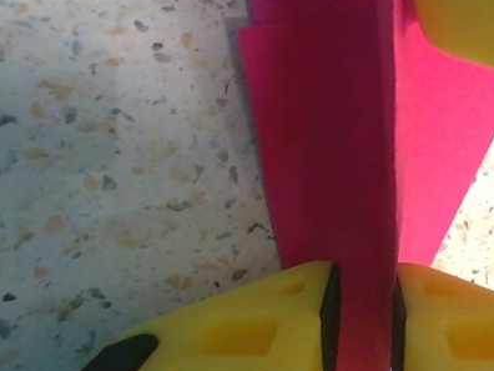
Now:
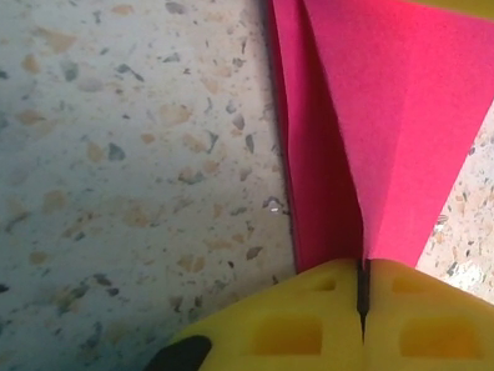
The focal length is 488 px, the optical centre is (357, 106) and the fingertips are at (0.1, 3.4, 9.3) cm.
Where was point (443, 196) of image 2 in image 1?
[446, 225]
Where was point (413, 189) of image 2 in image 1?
[416, 218]
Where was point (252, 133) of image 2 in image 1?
[236, 164]
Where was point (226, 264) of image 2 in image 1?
[212, 284]
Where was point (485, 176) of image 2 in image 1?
[490, 205]
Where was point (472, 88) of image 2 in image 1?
[476, 118]
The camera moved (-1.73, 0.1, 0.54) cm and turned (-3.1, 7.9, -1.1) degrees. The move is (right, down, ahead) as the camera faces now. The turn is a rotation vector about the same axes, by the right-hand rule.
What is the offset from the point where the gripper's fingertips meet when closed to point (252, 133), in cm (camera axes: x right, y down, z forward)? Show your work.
Same point in image 1: (236, 164)
Lens distortion: small
Without the rotation = (236, 164) rotated by (3.1, -7.9, 1.1) degrees = (161, 136)
Disparity in x = 161 - 252 = -91 px
Pixels from centre = 161 - 357 = -196 px
Depth = (focal length * move right - pixels from centre * move ahead) / disparity = (488 * (-1.73) - (-196) * 0.54) / (-91) = (-844.24 - (-105.84)) / (-91) = -738.4 / (-91) = 8.1 cm
Right of the camera = (x - centre x) * depth / focal length = (252 - 357) * 8.1 / 488 = -1.7 cm
Down from the camera = (y - centre y) * depth / focal length = (133 - 106) * 8.1 / 488 = 0.4 cm
Offset = (right, down, depth) - fingertips = (-1.7, 0.4, 8.1) - (0.1, 3.4, 9.3) = (-1.8, -3.0, -1.2) cm
Between the fingers? no
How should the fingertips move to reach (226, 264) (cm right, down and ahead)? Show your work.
Same point in image 1: (212, 284)
Lens distortion: small
Without the rotation = (212, 284) rotated by (3.1, -7.9, 1.1) degrees = (135, 260)
Disparity in x = 135 - 226 = -91 px
Pixels from centre = 135 - 357 = -222 px
Depth = (focal length * move right - pixels from centre * move ahead) / disparity = (488 * (-1.73) - (-222) * 0.54) / (-91) = (-844.24 - (-119.88)) / (-91) = -724.36 / (-91) = 8.0 cm
Right of the camera = (x - centre x) * depth / focal length = (226 - 357) * 8.0 / 488 = -2.1 cm
Down from the camera = (y - centre y) * depth / focal length = (264 - 106) * 8.0 / 488 = 2.6 cm
Offset = (right, down, depth) - fingertips = (-2.1, 2.6, 8.0) - (0.1, 3.4, 9.3) = (-2.2, -0.8, -1.3) cm
Between the fingers? maybe
